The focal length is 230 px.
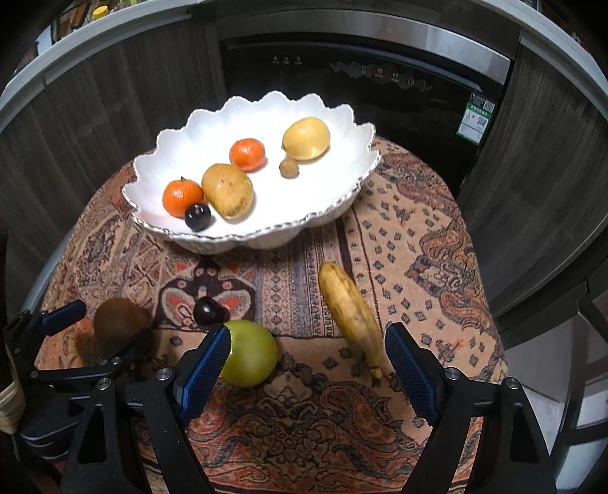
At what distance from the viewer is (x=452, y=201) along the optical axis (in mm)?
259

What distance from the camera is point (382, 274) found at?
205 mm

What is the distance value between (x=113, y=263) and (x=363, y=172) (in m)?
0.297

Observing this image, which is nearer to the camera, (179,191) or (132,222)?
(179,191)

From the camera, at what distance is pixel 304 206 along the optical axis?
0.241m

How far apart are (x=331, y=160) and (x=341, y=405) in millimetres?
261

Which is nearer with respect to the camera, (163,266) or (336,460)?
(336,460)

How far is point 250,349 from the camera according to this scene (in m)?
0.137

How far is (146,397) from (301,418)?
121 mm

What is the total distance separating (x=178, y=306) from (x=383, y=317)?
0.182 meters

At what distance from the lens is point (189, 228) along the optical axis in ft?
0.714

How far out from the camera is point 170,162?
0.829 ft

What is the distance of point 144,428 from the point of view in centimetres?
12.3

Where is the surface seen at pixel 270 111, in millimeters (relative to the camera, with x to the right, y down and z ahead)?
(-55, -226, 297)

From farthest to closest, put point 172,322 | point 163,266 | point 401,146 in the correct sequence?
point 401,146 → point 163,266 → point 172,322

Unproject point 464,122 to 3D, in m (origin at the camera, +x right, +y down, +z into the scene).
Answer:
(0.254, -0.226, 0.265)

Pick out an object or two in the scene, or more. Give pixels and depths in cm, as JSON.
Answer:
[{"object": "small dark plum", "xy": [198, 216], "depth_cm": 21.0}, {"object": "banana", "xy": [352, 315], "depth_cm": 15.9}, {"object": "white scalloped bowl", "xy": [334, 179], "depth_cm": 25.0}, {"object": "green apple", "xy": [248, 353], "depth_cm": 13.5}, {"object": "patterned cloth", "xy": [418, 246], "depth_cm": 22.2}, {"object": "mango", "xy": [228, 190], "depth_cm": 21.5}]

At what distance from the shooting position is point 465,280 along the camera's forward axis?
0.199 m
